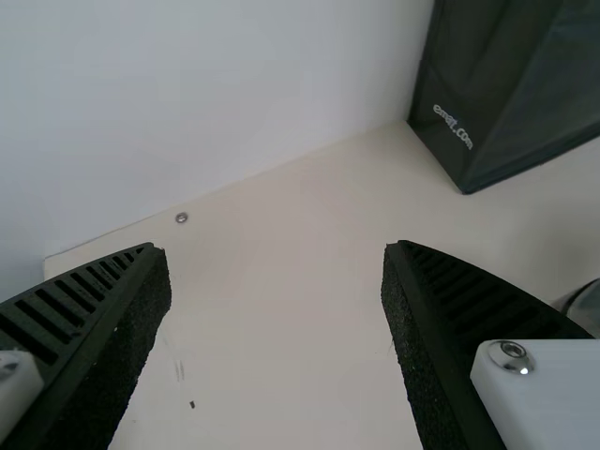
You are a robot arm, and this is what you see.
Could you check which is nearer to the camera, point (354, 30) or point (277, 217)? Format: JSON
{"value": "point (354, 30)"}
Could you check which is nearer to the camera, point (225, 113) or point (99, 103)? Format: JSON
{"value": "point (99, 103)"}
Depth estimate for point (439, 215), please. Measure in mm. Format: JSON
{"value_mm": 416}
Can you measure point (9, 239) to point (354, 30)? Measure in mm. Format: JSON
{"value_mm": 418}
